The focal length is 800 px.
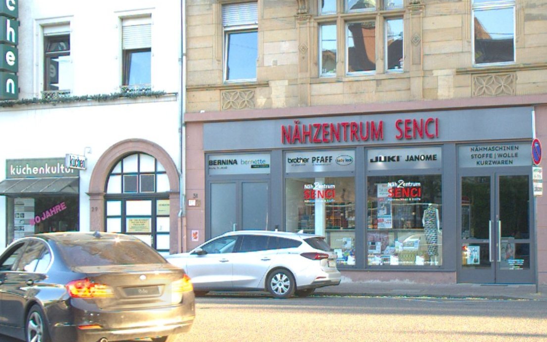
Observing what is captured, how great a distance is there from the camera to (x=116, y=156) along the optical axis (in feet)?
80.7

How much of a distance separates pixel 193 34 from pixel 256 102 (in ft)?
9.26

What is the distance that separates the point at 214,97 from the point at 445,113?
675cm

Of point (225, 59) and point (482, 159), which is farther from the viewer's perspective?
point (225, 59)

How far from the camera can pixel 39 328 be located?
9.32m

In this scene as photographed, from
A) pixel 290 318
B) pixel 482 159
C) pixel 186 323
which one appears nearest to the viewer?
pixel 186 323

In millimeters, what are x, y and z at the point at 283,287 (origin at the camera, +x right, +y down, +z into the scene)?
(216, 2464, 17716)

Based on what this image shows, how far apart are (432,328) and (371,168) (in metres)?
10.9

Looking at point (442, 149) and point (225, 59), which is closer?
point (442, 149)

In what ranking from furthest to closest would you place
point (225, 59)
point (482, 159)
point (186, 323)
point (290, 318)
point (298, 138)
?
point (225, 59) > point (298, 138) > point (482, 159) > point (290, 318) > point (186, 323)

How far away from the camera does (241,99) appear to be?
23.3 metres

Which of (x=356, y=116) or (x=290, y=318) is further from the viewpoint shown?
(x=356, y=116)

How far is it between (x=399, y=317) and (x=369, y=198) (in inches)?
492

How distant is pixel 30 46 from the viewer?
1020 inches

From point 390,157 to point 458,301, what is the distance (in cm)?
589

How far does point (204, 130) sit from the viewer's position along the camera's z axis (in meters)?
23.5

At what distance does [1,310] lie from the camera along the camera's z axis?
10.6m

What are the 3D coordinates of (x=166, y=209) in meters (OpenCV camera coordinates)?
(-3.17, 1.10, 24.16)

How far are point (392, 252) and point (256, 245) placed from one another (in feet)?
16.9

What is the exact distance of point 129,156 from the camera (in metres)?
24.7

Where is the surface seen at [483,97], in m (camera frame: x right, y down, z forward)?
(5.48, -1.85, 20.75)

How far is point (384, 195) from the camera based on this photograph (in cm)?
2225

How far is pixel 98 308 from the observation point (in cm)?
869
